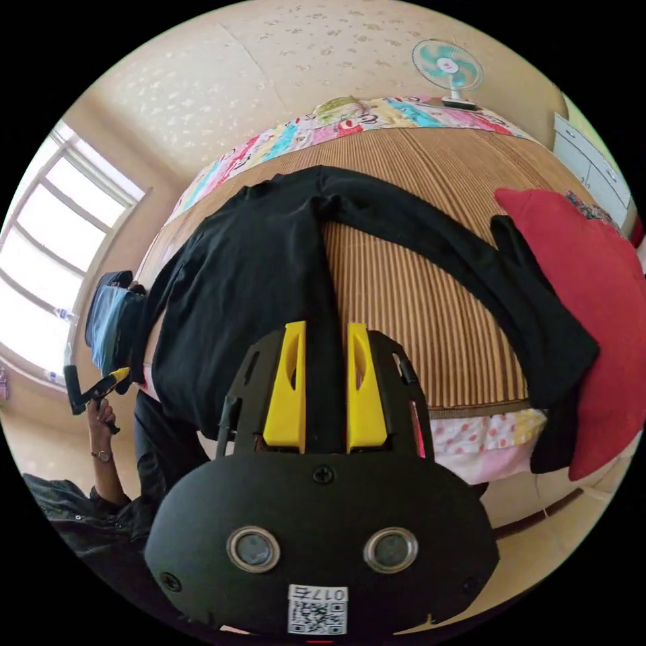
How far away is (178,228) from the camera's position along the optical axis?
2.592ft

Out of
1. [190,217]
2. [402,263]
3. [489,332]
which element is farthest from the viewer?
[190,217]

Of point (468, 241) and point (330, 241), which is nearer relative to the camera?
point (468, 241)

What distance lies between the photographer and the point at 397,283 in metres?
0.27

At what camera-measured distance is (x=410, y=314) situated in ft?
0.82

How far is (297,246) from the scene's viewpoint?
12.52 inches

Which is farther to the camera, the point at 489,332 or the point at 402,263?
the point at 402,263

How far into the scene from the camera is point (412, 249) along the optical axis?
0.892ft

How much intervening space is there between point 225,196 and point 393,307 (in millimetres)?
878

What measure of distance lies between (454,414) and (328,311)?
0.741ft

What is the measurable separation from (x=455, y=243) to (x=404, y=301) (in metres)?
0.13

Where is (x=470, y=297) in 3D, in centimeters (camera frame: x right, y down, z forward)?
(21.7, -5.2, 22.2)

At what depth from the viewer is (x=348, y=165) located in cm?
41.7

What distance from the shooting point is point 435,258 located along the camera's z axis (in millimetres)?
252

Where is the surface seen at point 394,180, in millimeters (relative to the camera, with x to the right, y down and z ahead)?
(173, -357, 340)

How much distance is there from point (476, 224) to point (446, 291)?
17.4 centimetres

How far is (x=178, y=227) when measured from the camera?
0.79 metres

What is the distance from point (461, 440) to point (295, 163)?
2.918 ft

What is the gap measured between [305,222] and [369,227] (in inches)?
4.83

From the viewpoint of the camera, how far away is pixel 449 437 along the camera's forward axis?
0.18 meters

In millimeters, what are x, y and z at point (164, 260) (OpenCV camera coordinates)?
(-786, -364, 710)

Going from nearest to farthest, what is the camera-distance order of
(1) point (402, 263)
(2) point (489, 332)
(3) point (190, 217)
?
(2) point (489, 332)
(1) point (402, 263)
(3) point (190, 217)

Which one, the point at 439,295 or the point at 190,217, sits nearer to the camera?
the point at 439,295
